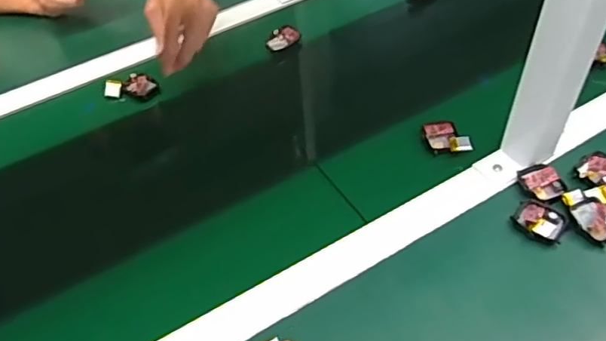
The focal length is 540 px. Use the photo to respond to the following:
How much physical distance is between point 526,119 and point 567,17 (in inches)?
4.50

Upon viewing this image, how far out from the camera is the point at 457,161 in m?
0.592

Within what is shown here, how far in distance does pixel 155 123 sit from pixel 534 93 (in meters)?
0.879

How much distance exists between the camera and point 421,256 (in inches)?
19.81

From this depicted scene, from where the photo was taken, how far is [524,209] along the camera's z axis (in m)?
0.524

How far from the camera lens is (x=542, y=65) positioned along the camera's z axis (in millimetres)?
488

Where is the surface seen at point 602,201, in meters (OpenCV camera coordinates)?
(0.285, 0.029, 0.523)

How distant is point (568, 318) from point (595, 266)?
6.0 cm

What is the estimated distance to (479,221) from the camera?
52.7 centimetres

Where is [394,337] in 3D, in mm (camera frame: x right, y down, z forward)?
(78, 142, 464)

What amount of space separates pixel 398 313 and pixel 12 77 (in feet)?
2.274

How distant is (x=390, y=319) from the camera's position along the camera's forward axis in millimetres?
472

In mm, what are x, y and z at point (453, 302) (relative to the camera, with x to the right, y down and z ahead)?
(130, 115, 473)

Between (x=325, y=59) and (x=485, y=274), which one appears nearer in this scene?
(x=485, y=274)

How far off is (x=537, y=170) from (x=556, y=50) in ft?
0.451

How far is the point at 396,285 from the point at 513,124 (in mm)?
204

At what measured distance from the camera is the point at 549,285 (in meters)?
0.481

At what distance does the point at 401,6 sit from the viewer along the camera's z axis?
2.672 feet

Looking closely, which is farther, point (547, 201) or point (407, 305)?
point (547, 201)

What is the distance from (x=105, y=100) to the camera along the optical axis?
0.689m

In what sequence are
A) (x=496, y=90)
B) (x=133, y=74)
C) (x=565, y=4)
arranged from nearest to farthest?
(x=565, y=4)
(x=496, y=90)
(x=133, y=74)

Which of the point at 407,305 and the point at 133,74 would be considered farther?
the point at 133,74

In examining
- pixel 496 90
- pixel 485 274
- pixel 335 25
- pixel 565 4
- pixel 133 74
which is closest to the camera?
pixel 565 4
